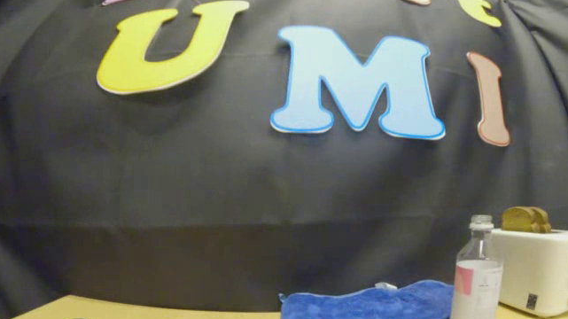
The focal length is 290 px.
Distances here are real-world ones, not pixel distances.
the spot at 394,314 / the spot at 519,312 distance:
25.5 centimeters
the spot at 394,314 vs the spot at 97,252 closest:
the spot at 394,314
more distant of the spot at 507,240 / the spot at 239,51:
the spot at 239,51
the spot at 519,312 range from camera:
30.0 centimeters
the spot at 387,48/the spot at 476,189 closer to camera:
the spot at 476,189
